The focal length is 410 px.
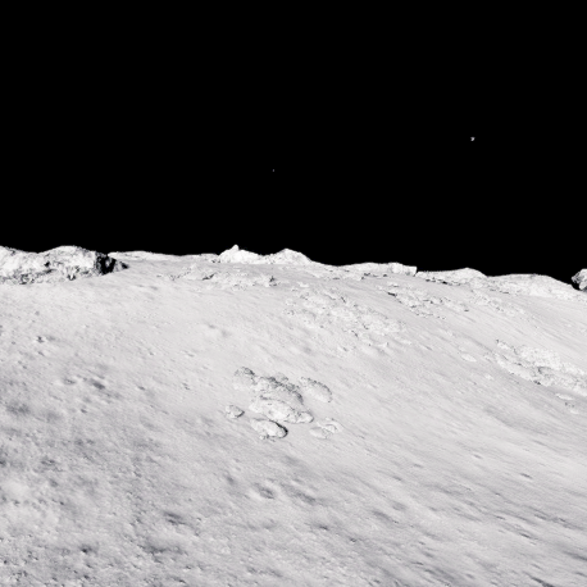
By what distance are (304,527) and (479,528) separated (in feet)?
17.0

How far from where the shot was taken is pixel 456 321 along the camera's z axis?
113ft

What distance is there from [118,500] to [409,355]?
724 inches

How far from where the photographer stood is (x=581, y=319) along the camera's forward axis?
4697cm

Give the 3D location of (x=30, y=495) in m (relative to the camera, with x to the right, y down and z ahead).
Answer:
(-6.27, 4.75, 9.82)

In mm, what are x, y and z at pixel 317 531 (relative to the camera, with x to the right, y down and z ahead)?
(540, 5900, 10923)

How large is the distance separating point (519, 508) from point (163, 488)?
10967 mm

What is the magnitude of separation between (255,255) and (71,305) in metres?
25.5

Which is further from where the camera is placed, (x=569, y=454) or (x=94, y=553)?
(x=569, y=454)

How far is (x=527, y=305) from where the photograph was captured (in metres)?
47.0

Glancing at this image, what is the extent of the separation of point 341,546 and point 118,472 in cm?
610

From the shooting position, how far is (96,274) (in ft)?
99.9

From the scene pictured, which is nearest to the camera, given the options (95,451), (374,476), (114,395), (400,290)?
(95,451)

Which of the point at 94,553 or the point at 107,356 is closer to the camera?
the point at 94,553

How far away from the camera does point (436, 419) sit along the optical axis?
19.1 meters

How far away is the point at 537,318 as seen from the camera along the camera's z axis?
42.8 m

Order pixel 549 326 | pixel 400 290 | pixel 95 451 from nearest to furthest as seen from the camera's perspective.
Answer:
1. pixel 95 451
2. pixel 400 290
3. pixel 549 326

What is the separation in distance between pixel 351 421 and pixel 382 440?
141 cm

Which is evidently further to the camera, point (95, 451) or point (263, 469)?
point (263, 469)

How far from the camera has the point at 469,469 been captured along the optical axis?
620 inches

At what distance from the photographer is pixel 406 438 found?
17.1m

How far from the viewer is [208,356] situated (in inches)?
802

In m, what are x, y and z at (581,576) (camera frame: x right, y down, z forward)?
(6.95, 6.81, 11.14)
